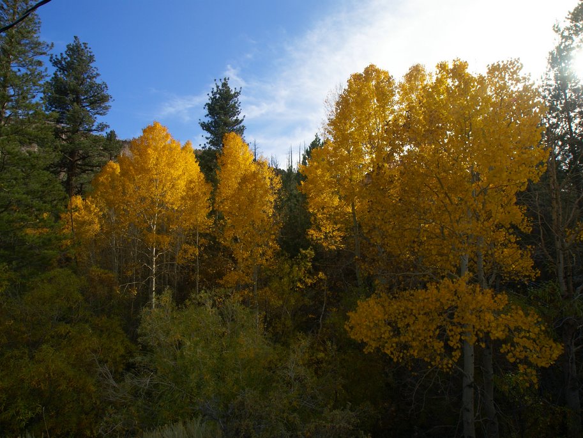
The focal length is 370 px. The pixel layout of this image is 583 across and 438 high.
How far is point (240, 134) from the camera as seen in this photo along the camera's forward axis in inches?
968

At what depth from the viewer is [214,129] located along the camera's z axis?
24633 mm

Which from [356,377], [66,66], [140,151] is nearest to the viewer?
[356,377]

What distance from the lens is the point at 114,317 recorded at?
52.0 ft

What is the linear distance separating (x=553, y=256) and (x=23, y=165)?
1869 centimetres

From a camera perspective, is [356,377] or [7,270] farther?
[7,270]

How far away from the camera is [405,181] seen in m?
7.25

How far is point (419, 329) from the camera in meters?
6.77

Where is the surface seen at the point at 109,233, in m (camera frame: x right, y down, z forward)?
(-10.40, 0.80, 21.10)

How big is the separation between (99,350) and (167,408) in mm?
6158

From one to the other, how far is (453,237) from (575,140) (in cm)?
322

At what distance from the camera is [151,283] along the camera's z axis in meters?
16.3

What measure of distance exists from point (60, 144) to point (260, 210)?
40.4 ft

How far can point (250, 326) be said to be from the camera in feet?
37.6

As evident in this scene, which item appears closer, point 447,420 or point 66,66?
point 447,420

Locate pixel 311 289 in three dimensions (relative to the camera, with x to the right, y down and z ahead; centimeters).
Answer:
(87, 298, 1555)

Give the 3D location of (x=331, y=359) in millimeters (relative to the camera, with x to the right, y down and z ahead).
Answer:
(1199, 4240, 11048)

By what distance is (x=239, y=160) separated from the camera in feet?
57.6

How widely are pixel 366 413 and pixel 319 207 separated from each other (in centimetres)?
656

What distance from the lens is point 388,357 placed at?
1144cm

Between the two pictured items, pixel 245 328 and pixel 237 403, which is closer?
pixel 237 403

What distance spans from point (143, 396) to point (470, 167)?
373 inches

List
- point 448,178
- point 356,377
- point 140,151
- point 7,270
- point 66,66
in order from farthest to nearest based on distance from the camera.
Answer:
1. point 66,66
2. point 140,151
3. point 7,270
4. point 356,377
5. point 448,178
